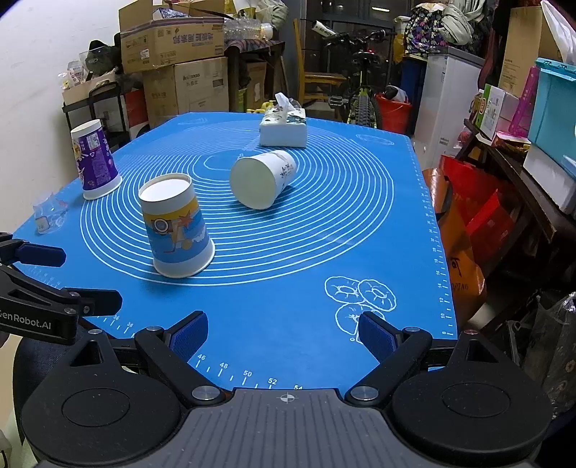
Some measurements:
Measured from the camera, is the blue mat seen at column 288, row 288 farther than the purple cup seen at column 95, row 160? Reply YES or NO.
NO
Compute the norm of the vector from the blue mat seen at column 288, row 288 to the spot at column 300, row 340.
About 6 cm, straight-line.
Depth reading at the bicycle seen at column 364, row 90?
Estimated at 105 cm.
Which has more distance from the camera: the white paper cup seen at column 263, row 180 or the tissue box seen at column 284, row 128?
That's the tissue box.
Which is the far one, the spot at column 373, row 255 or the spot at column 449, row 317?
The spot at column 373, row 255 is the farther one.
